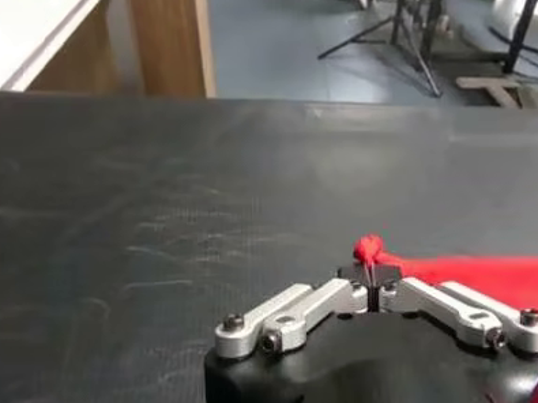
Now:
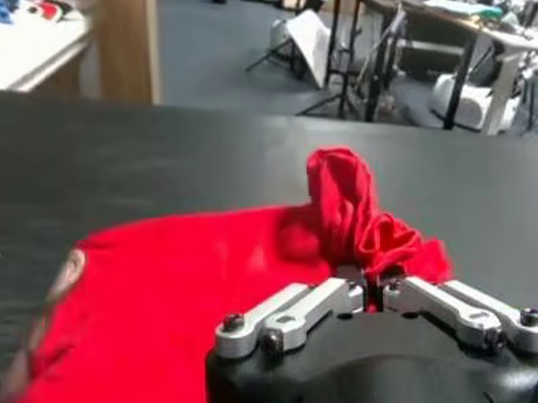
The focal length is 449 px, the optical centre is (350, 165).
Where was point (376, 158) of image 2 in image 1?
out of view
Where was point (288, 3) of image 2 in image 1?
out of view
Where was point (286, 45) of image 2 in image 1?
out of view
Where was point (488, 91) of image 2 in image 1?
out of view
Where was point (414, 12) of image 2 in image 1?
out of view
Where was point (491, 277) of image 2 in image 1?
out of view
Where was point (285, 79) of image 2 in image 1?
out of view
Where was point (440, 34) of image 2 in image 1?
out of view
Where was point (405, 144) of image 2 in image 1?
out of view
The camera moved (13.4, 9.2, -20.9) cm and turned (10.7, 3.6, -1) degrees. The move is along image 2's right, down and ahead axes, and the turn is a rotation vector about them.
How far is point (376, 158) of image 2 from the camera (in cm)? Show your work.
In image 1: out of view, so can't triangulate
Depth by eye ≈ 55.1 cm
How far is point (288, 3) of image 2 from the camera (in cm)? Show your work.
In image 1: out of view, so can't triangulate
Depth by eye ≈ 576.5 cm
